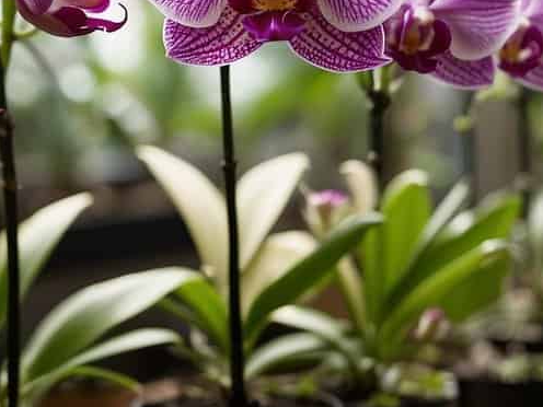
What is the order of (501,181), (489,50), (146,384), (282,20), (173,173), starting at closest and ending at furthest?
1. (282,20)
2. (489,50)
3. (173,173)
4. (146,384)
5. (501,181)

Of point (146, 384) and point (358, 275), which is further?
point (146, 384)

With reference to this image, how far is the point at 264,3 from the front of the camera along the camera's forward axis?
0.79 meters

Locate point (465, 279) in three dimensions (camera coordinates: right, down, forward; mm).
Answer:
(173, 68, 1207)

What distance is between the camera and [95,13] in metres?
0.82

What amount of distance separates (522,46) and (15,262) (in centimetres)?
42

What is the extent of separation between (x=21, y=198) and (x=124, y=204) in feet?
1.06

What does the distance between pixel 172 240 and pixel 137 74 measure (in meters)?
0.46

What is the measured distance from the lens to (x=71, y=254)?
2216mm

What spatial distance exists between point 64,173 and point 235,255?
60.2 inches

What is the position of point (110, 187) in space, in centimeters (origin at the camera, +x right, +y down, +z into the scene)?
(-32, -3, 260)

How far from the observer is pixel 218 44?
0.81 m

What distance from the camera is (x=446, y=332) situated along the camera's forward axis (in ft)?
3.89

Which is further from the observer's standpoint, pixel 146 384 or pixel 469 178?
pixel 146 384

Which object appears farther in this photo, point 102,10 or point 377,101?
point 377,101

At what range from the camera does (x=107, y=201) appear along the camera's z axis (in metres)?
2.54

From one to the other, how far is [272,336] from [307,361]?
606mm

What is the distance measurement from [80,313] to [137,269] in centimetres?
144

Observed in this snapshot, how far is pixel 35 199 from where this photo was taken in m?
2.36

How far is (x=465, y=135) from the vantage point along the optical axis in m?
1.55

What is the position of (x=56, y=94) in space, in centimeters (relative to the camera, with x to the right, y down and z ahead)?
(-39, -20, 239)

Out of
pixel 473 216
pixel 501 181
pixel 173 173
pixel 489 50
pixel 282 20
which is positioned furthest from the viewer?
pixel 501 181

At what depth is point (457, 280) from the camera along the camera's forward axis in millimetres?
1164
